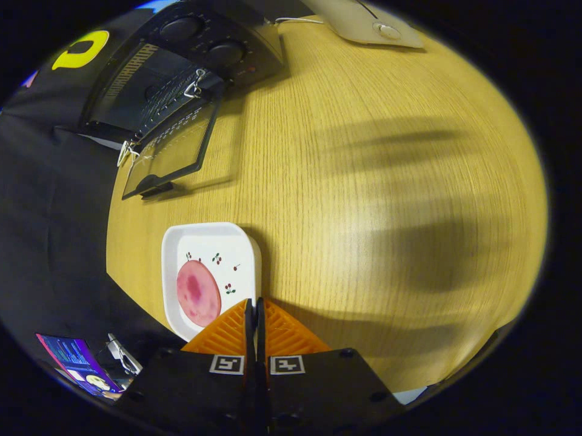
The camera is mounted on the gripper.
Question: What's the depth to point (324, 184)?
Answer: around 14.7 cm

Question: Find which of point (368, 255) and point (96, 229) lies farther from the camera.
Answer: point (96, 229)

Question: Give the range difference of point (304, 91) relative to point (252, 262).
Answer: around 2.2 cm

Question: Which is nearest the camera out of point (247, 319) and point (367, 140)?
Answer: point (247, 319)

